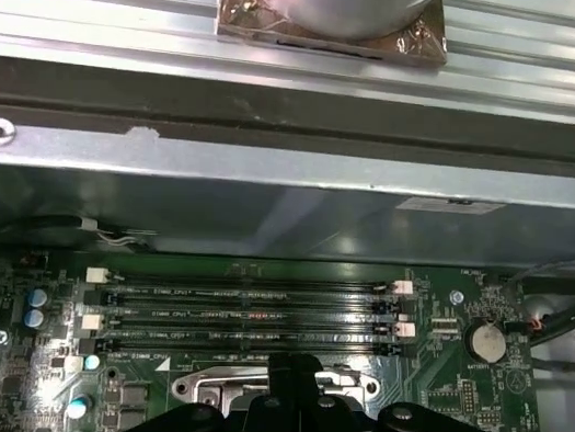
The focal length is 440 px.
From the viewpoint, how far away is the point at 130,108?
73 millimetres

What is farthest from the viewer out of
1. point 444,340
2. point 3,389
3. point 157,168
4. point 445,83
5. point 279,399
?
point 445,83

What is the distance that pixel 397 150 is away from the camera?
8.4 cm

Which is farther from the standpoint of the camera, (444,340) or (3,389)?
(444,340)

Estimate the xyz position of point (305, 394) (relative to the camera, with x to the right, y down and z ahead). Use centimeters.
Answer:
(0.5, 4.9, 12.1)

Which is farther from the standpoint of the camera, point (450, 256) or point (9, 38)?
point (9, 38)

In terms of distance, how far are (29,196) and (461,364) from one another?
8.69 inches

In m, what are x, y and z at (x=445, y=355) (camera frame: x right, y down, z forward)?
(0.084, 0.074, 0.236)

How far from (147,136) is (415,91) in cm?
26.4

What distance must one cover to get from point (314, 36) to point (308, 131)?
0.23 m

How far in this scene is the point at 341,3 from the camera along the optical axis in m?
0.26

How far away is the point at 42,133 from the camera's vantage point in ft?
0.23

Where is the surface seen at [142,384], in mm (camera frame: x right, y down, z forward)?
(-66, 77, 197)

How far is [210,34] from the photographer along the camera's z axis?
10.85 inches

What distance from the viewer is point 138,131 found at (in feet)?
0.24

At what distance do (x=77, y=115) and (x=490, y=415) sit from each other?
24.8 cm

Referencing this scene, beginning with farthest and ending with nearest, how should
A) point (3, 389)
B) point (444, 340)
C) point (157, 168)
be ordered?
point (444, 340), point (3, 389), point (157, 168)

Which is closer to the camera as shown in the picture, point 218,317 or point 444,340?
point 218,317

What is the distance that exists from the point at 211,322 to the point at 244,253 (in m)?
0.04

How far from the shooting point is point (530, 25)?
0.34 meters

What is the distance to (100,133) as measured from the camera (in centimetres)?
7.2

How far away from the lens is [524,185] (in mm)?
89

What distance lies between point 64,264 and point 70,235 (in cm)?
3.2
